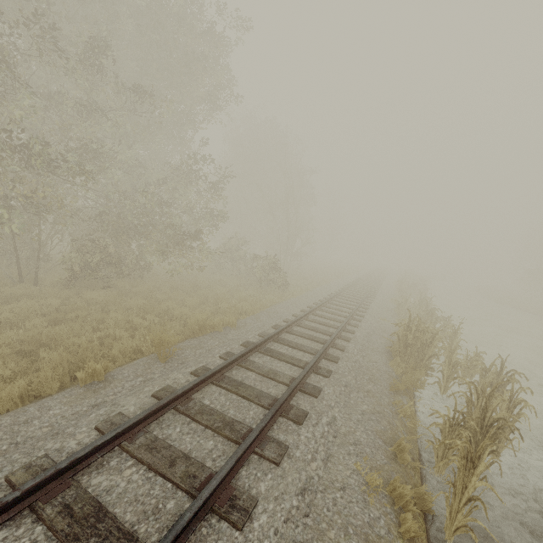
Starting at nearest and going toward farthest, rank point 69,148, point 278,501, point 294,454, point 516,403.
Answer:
point 278,501, point 294,454, point 516,403, point 69,148

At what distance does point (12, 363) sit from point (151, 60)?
47.0ft

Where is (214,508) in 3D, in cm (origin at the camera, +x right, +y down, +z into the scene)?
(-64, 266, 305)

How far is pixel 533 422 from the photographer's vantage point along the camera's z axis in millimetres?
7734

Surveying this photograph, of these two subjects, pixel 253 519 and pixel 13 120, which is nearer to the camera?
pixel 253 519

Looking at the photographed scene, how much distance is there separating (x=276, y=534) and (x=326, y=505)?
2.82 feet

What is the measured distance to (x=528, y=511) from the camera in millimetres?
4734

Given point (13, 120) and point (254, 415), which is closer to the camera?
point (254, 415)

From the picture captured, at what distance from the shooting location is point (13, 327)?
24.4 feet

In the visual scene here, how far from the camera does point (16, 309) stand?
8.14 metres

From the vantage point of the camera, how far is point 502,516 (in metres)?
4.54

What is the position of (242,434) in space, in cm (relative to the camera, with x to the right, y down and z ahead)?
(-45, 253, 420)

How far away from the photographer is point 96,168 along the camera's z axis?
10516 mm

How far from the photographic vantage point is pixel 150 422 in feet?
13.5

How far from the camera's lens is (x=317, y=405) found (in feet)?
17.6

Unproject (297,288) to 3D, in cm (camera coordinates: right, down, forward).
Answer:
(165, 111, 1727)

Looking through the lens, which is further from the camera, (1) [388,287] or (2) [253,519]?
(1) [388,287]

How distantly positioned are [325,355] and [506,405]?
3962 millimetres

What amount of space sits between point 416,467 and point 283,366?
3.21 meters

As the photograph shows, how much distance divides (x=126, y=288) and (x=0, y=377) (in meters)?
7.09

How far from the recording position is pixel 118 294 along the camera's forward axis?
1060cm

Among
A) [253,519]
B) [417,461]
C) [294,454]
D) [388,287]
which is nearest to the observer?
[253,519]
